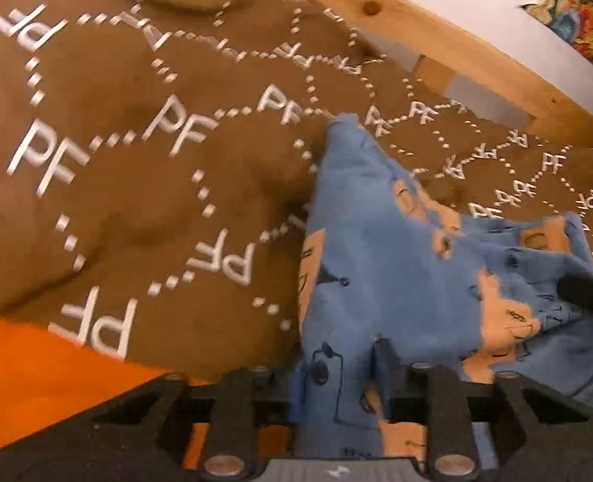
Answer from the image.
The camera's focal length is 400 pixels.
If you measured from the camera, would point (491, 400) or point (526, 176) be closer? point (491, 400)
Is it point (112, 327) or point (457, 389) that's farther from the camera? point (112, 327)
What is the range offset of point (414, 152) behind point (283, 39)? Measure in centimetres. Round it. 6 cm
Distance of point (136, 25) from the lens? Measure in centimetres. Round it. 19 cm
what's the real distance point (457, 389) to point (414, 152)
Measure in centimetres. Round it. 30 cm
